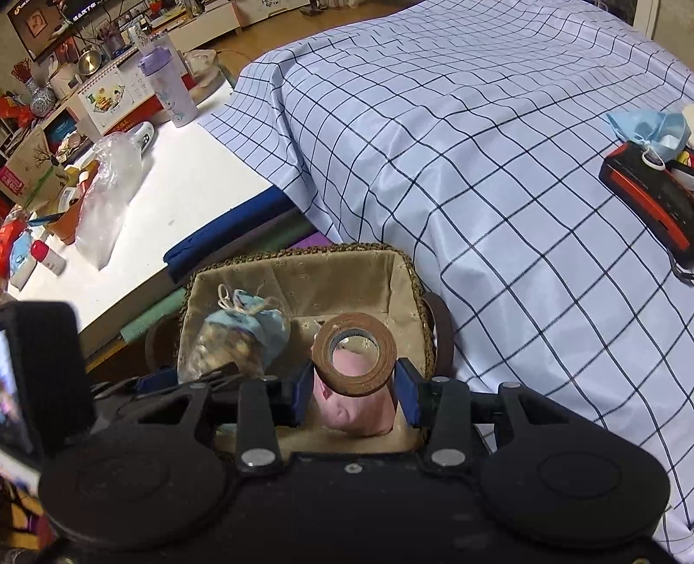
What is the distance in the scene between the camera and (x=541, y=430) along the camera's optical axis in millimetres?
60

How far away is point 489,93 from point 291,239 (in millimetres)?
304

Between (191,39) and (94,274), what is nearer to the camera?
(94,274)

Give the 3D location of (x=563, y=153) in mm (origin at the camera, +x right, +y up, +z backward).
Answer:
(184, 119, -227)

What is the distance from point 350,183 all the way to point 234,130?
0.31 metres

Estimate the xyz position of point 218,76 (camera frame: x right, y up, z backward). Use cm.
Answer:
(-33.4, 51.3, -61.0)

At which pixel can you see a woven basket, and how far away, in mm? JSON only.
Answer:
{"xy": [419, 278], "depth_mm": 276}

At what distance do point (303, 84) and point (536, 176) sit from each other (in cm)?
33.3

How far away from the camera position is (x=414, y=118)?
0.28 meters

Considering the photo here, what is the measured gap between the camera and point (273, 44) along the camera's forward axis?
1.59 meters

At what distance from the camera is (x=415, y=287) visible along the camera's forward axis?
10.50 inches

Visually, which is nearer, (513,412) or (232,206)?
(513,412)

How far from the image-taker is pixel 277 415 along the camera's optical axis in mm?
96

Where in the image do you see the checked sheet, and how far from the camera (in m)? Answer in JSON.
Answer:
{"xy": [477, 130], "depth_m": 0.252}

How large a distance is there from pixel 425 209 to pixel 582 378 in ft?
0.56

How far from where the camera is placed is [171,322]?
285 millimetres

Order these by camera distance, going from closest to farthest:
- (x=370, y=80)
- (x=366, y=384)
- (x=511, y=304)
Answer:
(x=366, y=384) → (x=511, y=304) → (x=370, y=80)

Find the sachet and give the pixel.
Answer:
(237, 339)

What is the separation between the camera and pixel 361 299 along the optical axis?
0.34 metres

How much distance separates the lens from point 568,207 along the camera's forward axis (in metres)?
0.21
